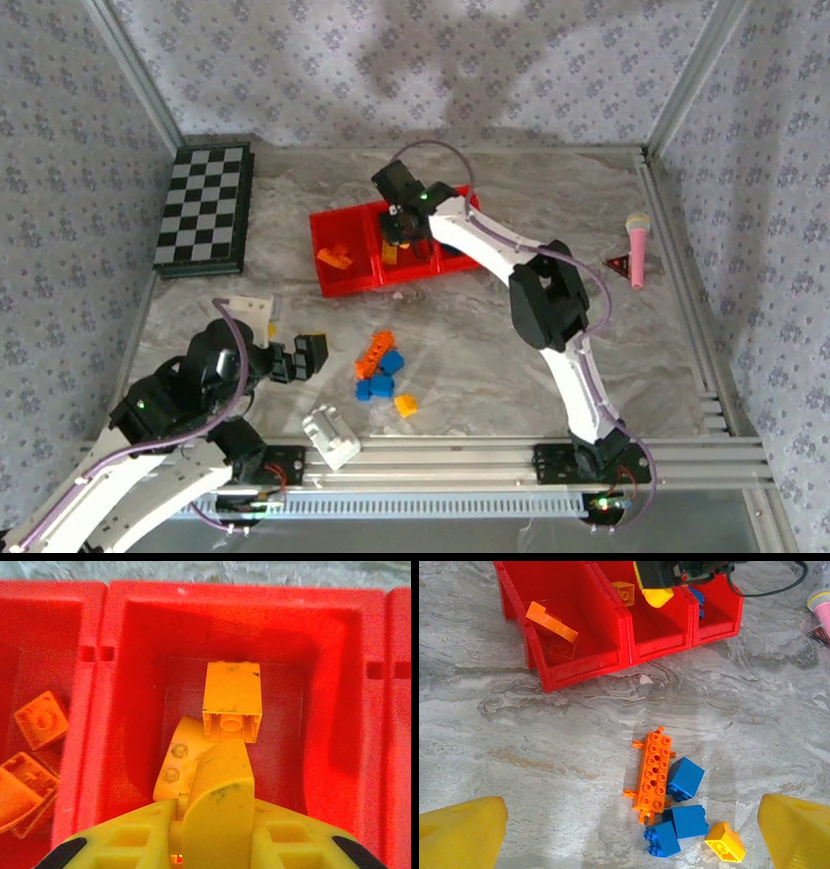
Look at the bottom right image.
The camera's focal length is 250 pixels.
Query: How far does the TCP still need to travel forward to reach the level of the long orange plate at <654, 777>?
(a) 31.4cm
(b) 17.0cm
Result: b
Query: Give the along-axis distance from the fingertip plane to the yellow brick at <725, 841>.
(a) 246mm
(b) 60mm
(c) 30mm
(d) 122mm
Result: d
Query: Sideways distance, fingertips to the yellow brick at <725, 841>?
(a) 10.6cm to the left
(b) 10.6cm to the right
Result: b
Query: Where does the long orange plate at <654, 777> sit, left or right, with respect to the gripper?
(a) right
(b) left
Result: a
